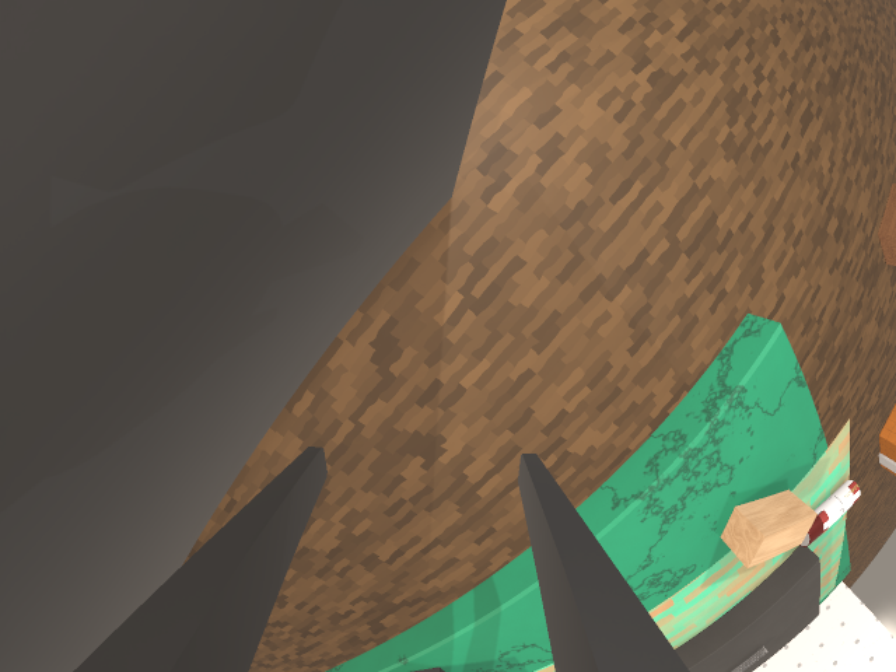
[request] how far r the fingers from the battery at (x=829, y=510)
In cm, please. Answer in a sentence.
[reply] The gap between the jaw tips and the battery at (x=829, y=510) is about 30.9 centimetres.
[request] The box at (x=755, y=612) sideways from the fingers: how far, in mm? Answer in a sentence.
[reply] Seen from the wrist camera, the box at (x=755, y=612) is offset from the fingertips by 256 millimetres to the right.
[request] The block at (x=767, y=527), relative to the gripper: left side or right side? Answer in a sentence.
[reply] To center on the block at (x=767, y=527), the arm must translate right.
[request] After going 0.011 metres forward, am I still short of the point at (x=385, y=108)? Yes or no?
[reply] Yes
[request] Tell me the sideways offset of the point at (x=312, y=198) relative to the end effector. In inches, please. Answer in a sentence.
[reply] Centering the tool tip on the point at (x=312, y=198) calls for a sideways translation of 1.7 inches to the left.
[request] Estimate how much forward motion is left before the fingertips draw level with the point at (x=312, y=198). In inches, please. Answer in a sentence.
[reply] The approach depth from the fingertips to the point at (x=312, y=198) is about 1.2 inches.
